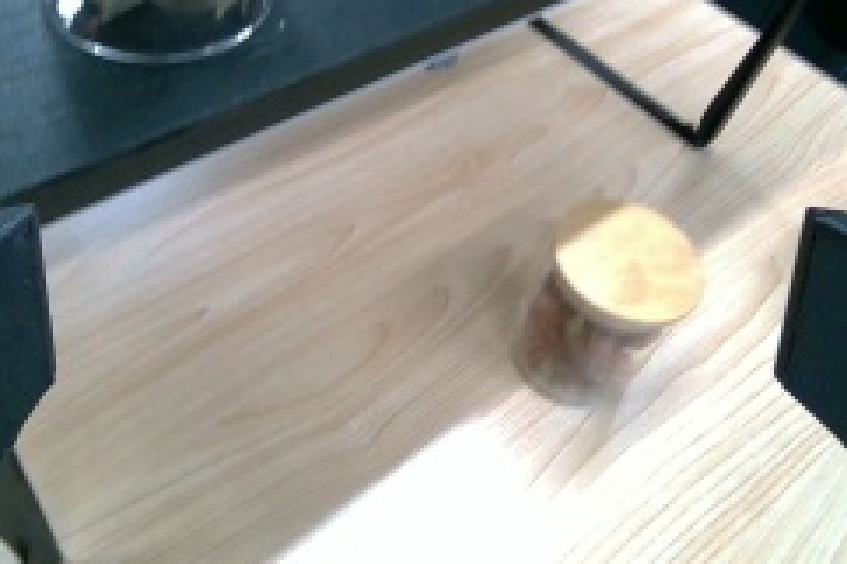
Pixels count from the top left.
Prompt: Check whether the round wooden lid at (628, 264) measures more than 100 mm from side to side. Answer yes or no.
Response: No

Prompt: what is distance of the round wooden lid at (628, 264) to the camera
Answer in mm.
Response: 372

